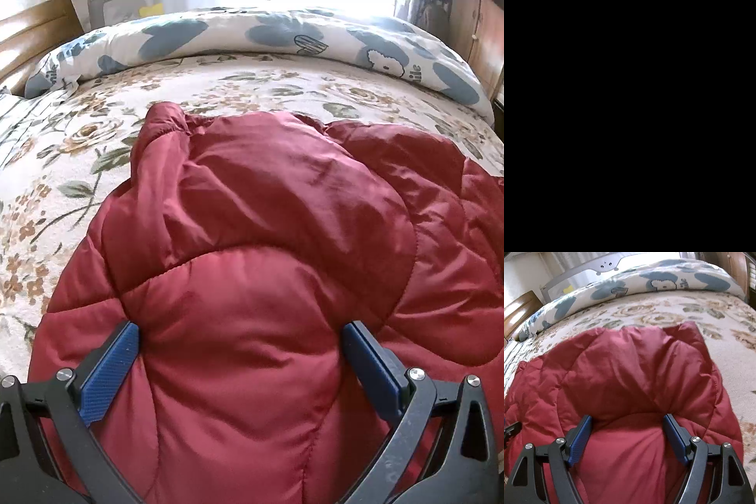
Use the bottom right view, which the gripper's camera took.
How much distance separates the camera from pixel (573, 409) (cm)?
11.7 cm
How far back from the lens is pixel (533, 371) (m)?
0.187 m
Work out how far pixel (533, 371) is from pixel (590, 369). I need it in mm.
167 mm
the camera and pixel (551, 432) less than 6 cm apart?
no
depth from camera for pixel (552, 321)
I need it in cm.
70.7 cm
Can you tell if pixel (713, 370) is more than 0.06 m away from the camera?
yes
